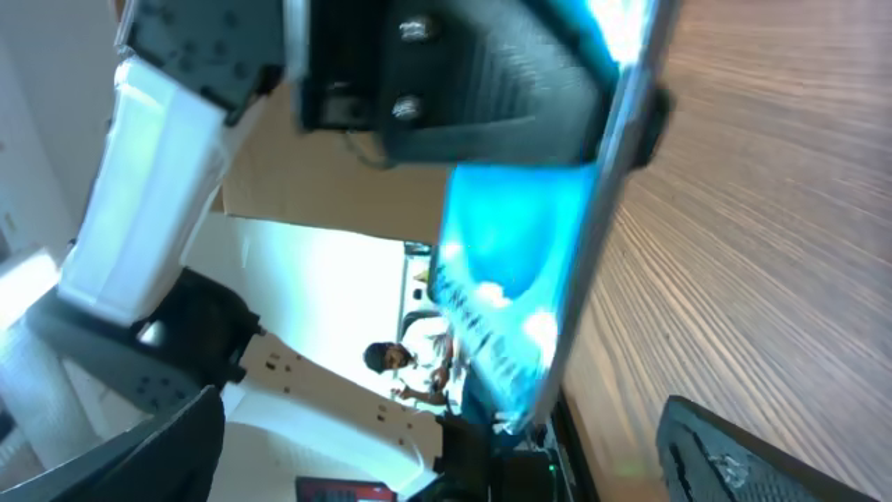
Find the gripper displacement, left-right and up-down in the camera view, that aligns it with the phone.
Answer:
Slide 0.9 inches right and 1.2 inches up.
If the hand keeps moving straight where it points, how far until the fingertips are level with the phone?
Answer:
The phone is 1.4 inches ahead.
